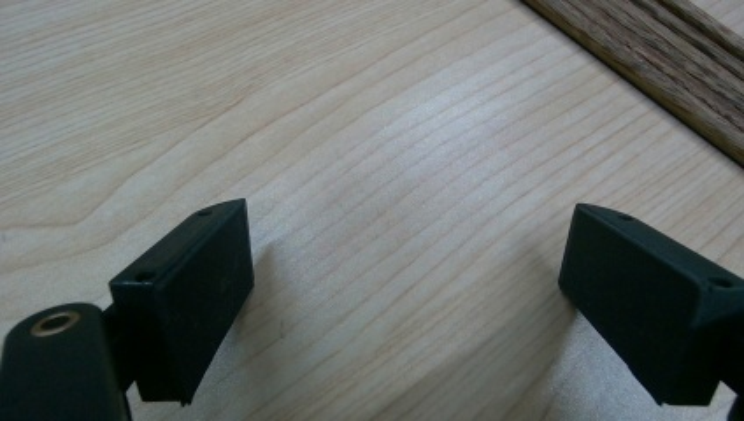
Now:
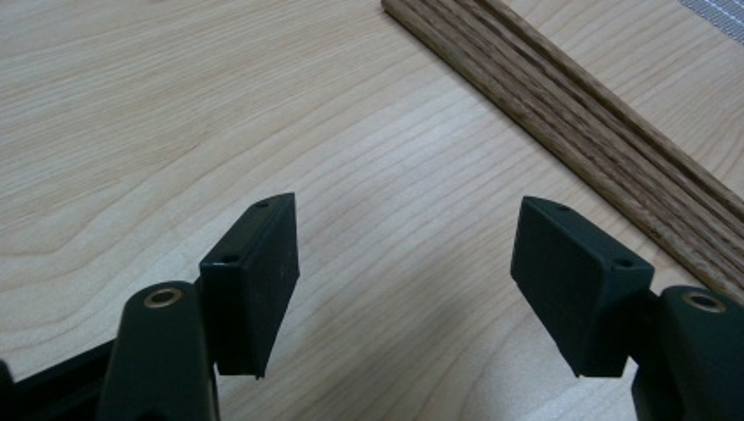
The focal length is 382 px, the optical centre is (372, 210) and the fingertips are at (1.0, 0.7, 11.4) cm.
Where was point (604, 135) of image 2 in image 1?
[738, 90]
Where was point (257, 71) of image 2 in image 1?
[308, 16]
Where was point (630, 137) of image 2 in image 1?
out of view
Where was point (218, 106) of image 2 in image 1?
[264, 56]
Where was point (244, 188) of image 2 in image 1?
[299, 152]
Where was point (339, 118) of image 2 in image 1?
[409, 70]
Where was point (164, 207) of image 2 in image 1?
[204, 173]
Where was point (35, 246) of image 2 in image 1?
[54, 216]
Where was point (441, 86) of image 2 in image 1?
[527, 35]
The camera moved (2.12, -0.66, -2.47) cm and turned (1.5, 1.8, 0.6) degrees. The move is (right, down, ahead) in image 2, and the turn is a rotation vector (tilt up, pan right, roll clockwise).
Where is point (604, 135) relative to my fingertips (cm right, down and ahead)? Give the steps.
Same point in image 1: (738, 90)
Lens distortion: small
Corrected for the turn = (738, 90) rotated by (-1.5, -1.8, -0.6) degrees = (712, 101)
Parallax in x = 712 - 604 = 108 px
Pixels from centre = 712 - 372 = 340 px
Depth = (focal length * move right - pixels from centre * move ahead) / parallax = (382 * 2.12 - 340 * (-2.47)) / 108 = (809.84 - (-839.8)) / 108 = 1649.64 / 108 = 15.3 cm
Right of the camera = (x - centre x) * depth / focal length = (604 - 372) * 15.3 / 382 = 9.3 cm
Down from the camera = (y - centre y) * depth / focal length = (135 - 210) * 15.3 / 382 = -3.0 cm
From the fingertips = (right, down, depth) - fingertips = (9.3, -3.0, 15.3) - (1.0, 0.7, 11.4) = (8.3, -3.7, 3.9) cm
Between the fingers? no
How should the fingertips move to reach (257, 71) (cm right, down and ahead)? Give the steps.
Same point in image 1: (308, 16)
Lens distortion: small
Corrected for the turn = (308, 16) rotated by (-1.5, -1.8, -0.6) degrees = (295, 28)
Parallax in y = 28 - 71 = -43 px
Pixels from centre = 28 - 210 = -182 px
Depth = (focal length * move down - pixels from centre * move ahead) / parallax = (382 * (-0.66) - (-182) * (-2.47)) / (-43) = (-252.12 - 449.54) / (-43) = -701.66 / (-43) = 16.3 cm
Right of the camera = (x - centre x) * depth / focal length = (257 - 372) * 16.3 / 382 = -4.9 cm
Down from the camera = (y - centre y) * depth / focal length = (71 - 210) * 16.3 / 382 = -5.9 cm
From the fingertips = (right, down, depth) - fingertips = (-4.9, -5.9, 16.3) - (1.0, 0.7, 11.4) = (-5.9, -6.6, 4.9) cm
Between the fingers? no
